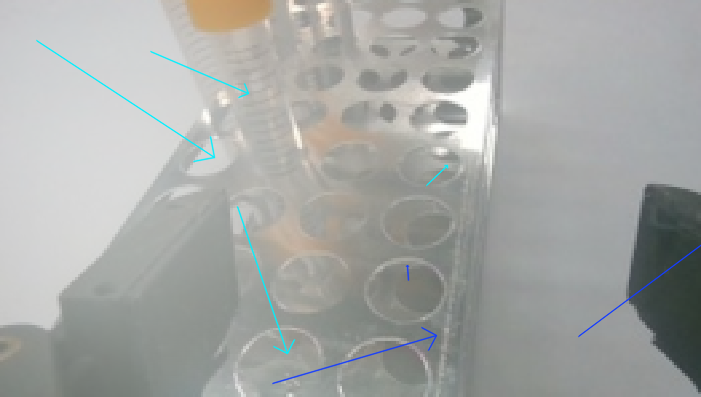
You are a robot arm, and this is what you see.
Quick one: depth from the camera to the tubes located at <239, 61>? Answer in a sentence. The z-distance from the camera to the tubes located at <239, 61> is 5.8 inches.
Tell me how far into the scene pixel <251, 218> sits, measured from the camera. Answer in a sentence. Pixel <251, 218> is at a depth of 6.2 inches.
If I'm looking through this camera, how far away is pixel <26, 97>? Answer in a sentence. Measured from the camera, pixel <26, 97> is 15.0 inches away.
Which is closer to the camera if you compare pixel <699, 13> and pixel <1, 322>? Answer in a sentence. Between pixel <699, 13> and pixel <1, 322>, the one closer to the camera is pixel <1, 322>.
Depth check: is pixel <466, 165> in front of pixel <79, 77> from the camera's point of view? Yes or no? yes
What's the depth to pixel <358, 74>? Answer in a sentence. The distance between the lens and pixel <358, 74> is 8.1 inches.
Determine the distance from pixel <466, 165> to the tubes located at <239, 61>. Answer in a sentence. The distance of pixel <466, 165> from the tubes located at <239, 61> is about 2.7 inches.
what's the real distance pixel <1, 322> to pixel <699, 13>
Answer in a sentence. The actual distance between pixel <1, 322> and pixel <699, 13> is close to 16.8 inches.
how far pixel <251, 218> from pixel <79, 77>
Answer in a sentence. The estimated distance from pixel <79, 77> to pixel <251, 218> is 11.7 inches.
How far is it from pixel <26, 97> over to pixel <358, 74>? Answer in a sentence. The real-world distance between pixel <26, 97> and pixel <358, 74> is approximately 11.0 inches.
